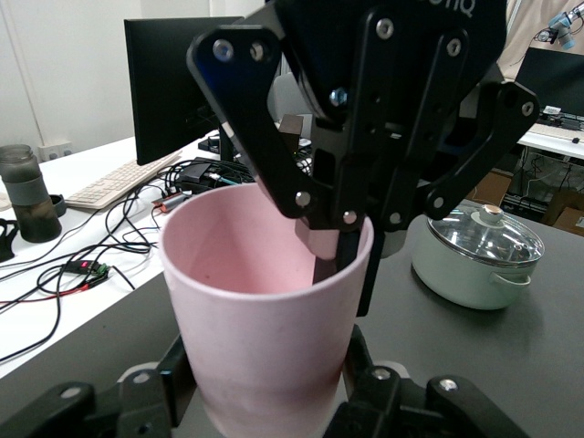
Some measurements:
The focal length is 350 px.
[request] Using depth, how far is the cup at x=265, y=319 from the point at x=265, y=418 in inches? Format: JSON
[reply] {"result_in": 1.9}
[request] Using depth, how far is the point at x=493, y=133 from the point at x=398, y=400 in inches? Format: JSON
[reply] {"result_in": 3.9}
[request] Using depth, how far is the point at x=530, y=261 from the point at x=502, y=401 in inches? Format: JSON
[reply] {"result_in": 10.5}
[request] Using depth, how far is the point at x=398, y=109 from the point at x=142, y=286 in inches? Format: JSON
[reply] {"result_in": 28.1}
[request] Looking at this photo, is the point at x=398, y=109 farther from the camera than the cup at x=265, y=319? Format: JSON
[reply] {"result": true}
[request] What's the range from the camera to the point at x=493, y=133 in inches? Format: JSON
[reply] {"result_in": 5.2}
